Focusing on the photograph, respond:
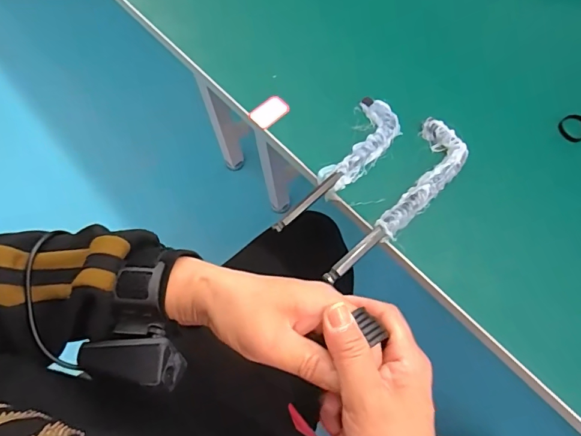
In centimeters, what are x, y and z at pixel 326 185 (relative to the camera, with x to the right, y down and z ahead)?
(3.1, -2.8, 38.4)

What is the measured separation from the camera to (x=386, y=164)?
397 mm

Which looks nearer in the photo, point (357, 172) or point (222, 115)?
point (357, 172)

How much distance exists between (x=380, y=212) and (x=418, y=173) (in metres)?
0.052

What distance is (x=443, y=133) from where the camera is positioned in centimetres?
39.4

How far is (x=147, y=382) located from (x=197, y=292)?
6.2 centimetres

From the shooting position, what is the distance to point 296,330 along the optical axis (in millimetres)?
276

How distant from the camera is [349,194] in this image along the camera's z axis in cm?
38.7

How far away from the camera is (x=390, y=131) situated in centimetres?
40.1

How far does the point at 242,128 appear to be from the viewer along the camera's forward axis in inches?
46.11

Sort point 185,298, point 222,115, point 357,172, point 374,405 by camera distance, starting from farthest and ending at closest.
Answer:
point 222,115 > point 357,172 > point 185,298 > point 374,405

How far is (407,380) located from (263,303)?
0.097m

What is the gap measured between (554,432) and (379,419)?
3.882ft

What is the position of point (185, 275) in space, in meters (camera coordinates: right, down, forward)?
(-0.071, 0.039, 0.299)

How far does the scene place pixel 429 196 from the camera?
375mm

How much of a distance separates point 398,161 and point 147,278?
239 mm

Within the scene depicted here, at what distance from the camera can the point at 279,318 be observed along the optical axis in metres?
0.269

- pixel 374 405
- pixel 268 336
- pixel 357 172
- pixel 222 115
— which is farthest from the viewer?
pixel 222 115

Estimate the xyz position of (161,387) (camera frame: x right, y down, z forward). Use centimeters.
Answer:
(-8.1, 10.6, 27.4)

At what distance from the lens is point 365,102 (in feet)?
1.373

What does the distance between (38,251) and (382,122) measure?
0.300m

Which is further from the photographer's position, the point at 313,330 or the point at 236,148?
the point at 236,148
